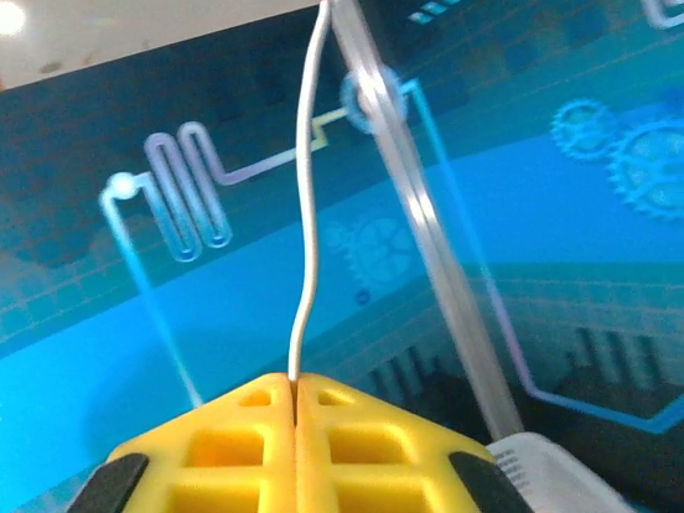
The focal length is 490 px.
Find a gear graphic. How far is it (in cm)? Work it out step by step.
Pixel: (647, 166)
Edges: (646, 124), (646, 212)
Span in pixels = 212 - 124 = 88 px
Real span ≈ 10.6 cm
Depth = focal length * real span / span in pixels = 490 * 10.6 / 88 = 59.0 cm
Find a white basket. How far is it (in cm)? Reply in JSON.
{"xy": [555, 485], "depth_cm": 76.9}
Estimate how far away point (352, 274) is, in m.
0.853
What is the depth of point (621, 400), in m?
0.706
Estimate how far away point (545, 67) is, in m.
0.613
